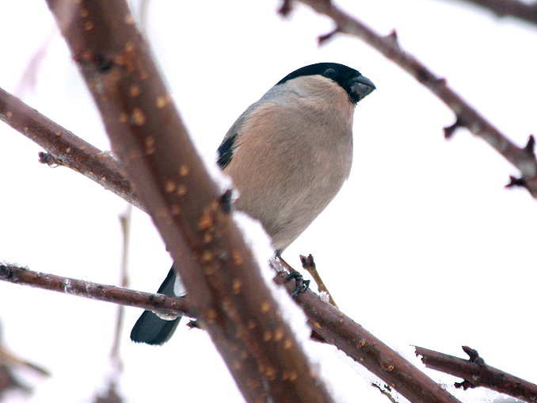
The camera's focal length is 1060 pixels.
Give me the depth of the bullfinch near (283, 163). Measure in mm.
The bullfinch near (283, 163) sits about 457 mm away.
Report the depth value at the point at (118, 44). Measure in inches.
Looks like 10.1 in.
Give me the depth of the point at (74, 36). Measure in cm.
That's 25.7 cm.
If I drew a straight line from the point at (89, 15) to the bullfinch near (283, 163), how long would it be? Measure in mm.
Straight line: 207 mm.
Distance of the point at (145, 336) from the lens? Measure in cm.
Depth: 46.2 cm.
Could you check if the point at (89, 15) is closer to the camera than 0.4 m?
Yes.
